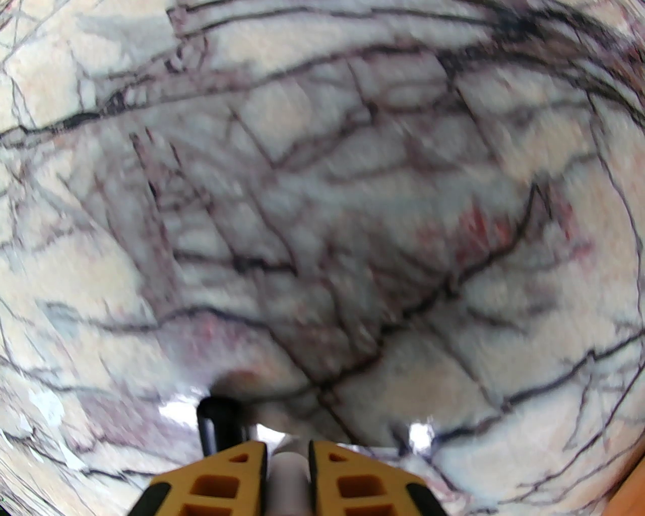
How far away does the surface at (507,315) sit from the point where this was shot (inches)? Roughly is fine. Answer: 3 inches
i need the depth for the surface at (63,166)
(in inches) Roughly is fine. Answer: 4 inches
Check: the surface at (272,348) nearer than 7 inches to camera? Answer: Yes
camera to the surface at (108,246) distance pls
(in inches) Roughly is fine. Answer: 4 inches
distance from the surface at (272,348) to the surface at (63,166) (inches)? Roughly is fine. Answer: 4 inches
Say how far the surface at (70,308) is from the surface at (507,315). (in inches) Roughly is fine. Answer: 6 inches
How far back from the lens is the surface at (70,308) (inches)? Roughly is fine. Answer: 4 inches
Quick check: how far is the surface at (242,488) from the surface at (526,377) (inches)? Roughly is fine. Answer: 4 inches
